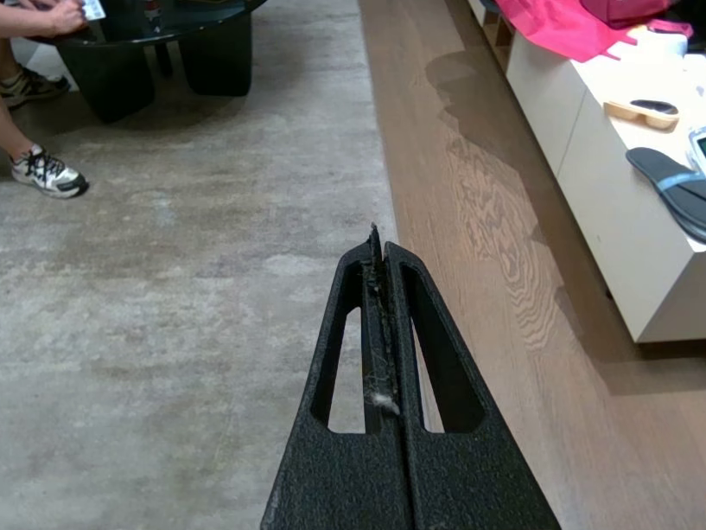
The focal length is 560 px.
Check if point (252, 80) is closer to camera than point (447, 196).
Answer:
No.
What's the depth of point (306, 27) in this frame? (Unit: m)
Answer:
2.55 m, roughly.
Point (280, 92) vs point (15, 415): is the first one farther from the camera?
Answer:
Yes.
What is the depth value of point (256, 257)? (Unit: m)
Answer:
Approximately 1.58 m.
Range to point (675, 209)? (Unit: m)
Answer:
1.08 m, roughly.
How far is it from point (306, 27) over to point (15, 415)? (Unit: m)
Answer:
Approximately 2.01 m.
